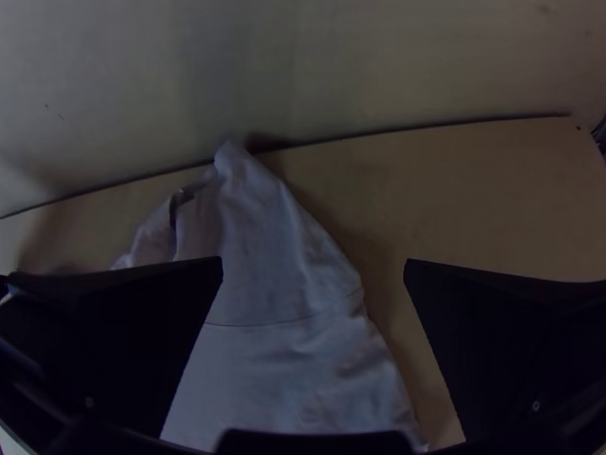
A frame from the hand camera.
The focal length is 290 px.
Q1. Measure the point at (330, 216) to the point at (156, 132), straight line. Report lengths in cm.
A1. 20.4 centimeters

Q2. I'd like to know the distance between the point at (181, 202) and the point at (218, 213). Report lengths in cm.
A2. 3.8 centimeters

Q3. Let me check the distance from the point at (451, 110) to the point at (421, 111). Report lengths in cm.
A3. 3.6 centimeters

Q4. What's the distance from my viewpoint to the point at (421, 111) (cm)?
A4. 26.2 centimeters

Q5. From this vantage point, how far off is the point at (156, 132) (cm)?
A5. 27.1 centimeters

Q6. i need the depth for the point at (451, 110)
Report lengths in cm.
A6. 25.8 centimeters

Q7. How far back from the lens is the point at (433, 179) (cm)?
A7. 24.3 centimeters

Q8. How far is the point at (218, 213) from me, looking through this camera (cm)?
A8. 27.1 centimeters

